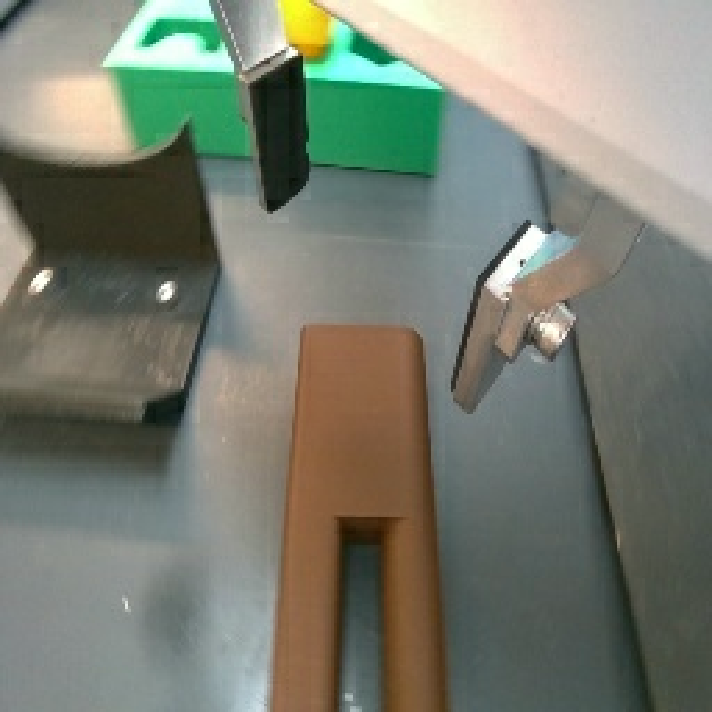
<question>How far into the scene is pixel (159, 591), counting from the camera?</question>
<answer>18.2 centimetres</answer>
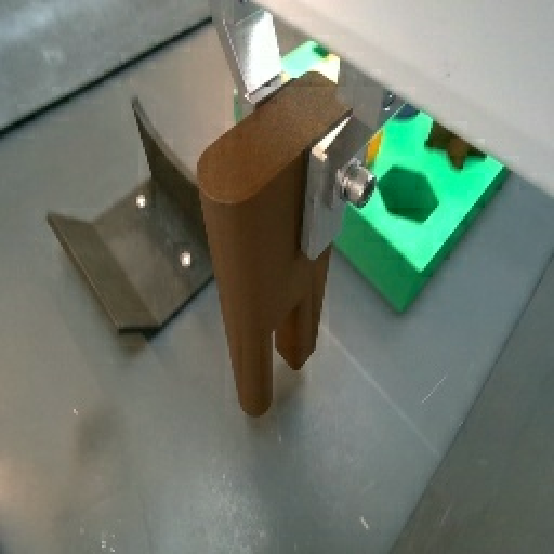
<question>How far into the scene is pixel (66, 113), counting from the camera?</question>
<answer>41.3 centimetres</answer>
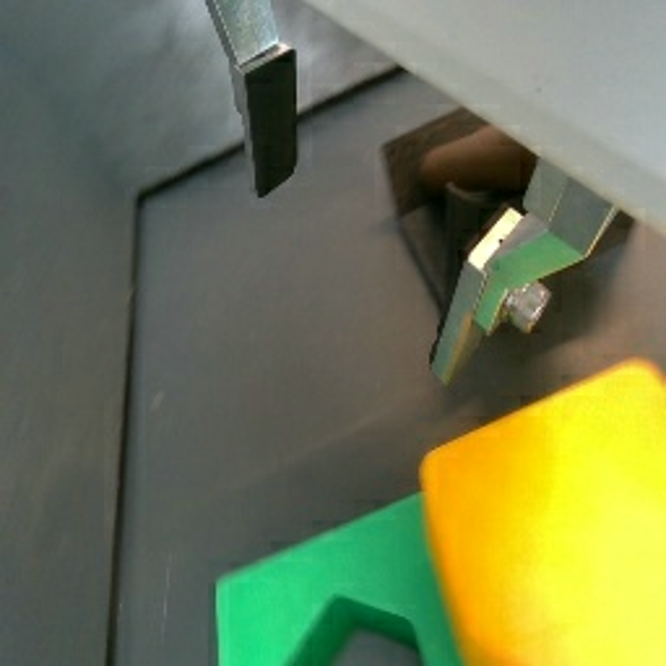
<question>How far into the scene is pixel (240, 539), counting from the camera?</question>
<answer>21.1 centimetres</answer>
